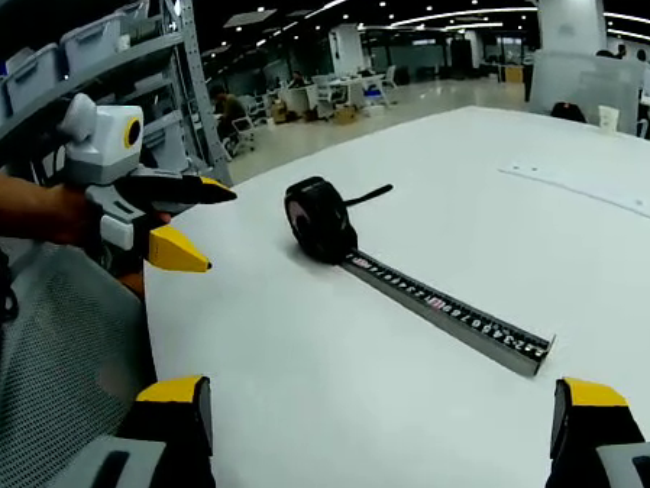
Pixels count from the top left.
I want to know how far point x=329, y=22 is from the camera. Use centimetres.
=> The depth is 489.5 centimetres.
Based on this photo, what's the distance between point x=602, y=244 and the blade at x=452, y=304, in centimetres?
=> It comes to 21.3 centimetres.
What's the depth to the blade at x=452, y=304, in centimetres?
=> Around 23.3 centimetres.
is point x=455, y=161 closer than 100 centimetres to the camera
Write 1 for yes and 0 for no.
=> 1
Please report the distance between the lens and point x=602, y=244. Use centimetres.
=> The camera is 24.2 centimetres from point x=602, y=244.
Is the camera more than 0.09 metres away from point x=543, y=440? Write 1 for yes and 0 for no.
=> 1
